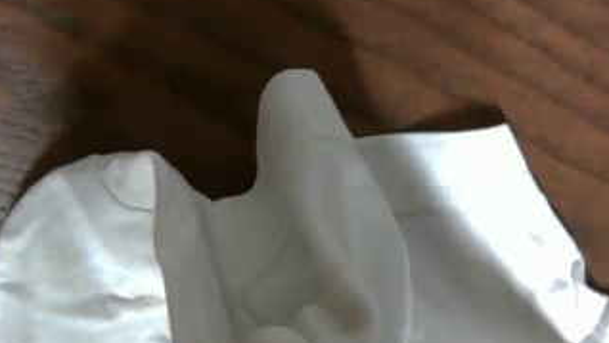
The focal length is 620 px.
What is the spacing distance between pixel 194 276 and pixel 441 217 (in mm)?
73

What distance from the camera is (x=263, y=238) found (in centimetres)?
15.0

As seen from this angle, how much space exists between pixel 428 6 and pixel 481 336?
10.0cm

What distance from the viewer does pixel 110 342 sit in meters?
0.152

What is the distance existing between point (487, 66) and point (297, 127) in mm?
61

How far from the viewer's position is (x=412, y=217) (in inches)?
6.94

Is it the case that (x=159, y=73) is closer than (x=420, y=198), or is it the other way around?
(x=159, y=73)

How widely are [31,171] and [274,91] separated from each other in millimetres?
60

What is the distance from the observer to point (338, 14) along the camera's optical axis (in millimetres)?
158

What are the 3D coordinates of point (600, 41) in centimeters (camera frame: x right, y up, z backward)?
(8.8, 3.9, -18.2)

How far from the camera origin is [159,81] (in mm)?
149

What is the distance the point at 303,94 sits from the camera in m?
0.152

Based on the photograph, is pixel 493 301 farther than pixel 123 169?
Yes

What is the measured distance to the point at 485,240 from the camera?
0.601 feet

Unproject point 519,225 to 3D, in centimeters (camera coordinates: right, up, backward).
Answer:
(6.5, -1.6, -18.5)

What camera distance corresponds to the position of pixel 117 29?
14.4 centimetres

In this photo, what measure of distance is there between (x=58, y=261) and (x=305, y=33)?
0.081m

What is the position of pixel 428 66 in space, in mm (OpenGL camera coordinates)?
(33, 28, -168)

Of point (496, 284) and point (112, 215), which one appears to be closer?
point (112, 215)

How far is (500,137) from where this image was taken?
177 mm

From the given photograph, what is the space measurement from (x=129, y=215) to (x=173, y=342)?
0.108ft
